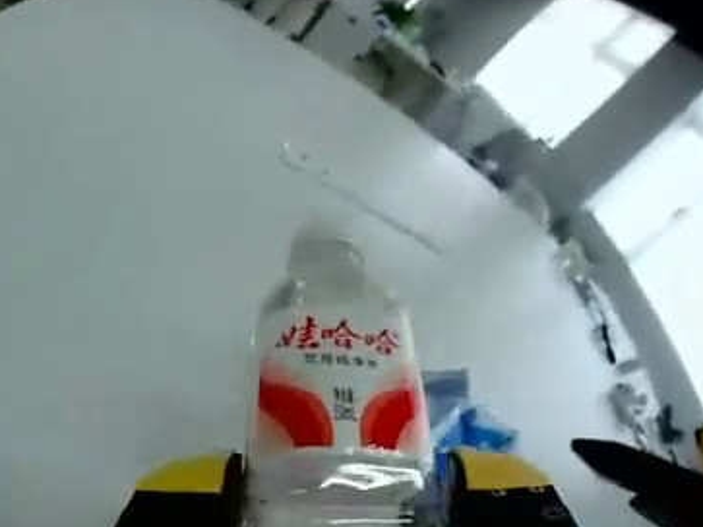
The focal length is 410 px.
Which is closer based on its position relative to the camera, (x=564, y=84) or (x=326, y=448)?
(x=326, y=448)

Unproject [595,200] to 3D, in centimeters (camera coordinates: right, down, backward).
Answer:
(175.5, -46.4, -256.1)

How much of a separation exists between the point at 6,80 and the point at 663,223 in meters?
2.994

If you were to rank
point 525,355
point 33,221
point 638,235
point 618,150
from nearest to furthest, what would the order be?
point 33,221 < point 525,355 < point 638,235 < point 618,150

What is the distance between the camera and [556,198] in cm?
267.3

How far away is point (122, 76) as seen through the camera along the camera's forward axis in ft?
1.267

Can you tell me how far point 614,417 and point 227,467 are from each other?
100.1cm

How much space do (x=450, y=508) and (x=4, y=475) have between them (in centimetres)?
19.9

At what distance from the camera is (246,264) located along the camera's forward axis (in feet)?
1.100

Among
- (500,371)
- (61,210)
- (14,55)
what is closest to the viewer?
(61,210)

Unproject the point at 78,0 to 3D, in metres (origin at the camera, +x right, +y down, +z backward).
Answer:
(-0.410, -0.413, -0.431)

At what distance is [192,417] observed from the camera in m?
0.220

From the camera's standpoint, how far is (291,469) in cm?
8.8

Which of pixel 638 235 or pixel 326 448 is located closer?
pixel 326 448

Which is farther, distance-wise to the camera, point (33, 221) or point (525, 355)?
point (525, 355)

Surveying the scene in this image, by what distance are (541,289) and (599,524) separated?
0.575 m

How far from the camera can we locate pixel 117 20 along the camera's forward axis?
461 mm

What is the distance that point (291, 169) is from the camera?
485 mm

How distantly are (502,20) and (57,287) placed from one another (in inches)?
201.18

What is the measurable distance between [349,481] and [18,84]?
43.3 cm

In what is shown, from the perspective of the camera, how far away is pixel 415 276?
1.690ft

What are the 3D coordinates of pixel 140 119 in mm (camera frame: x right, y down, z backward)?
(-213, -150, -362)

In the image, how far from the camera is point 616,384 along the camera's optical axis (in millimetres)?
862
